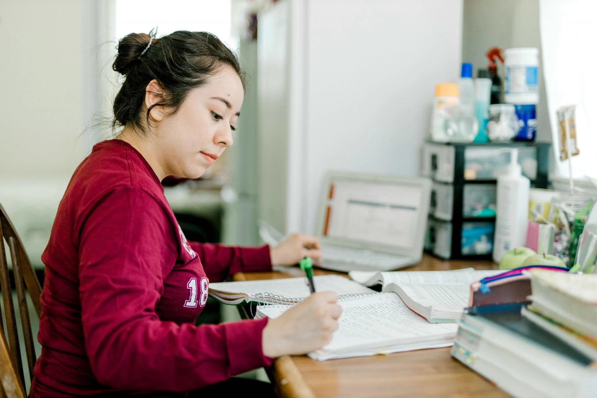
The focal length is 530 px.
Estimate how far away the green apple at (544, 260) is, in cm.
100.4
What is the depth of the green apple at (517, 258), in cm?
107.3
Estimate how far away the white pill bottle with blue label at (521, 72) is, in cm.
131.3
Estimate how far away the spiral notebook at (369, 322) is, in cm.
78.1
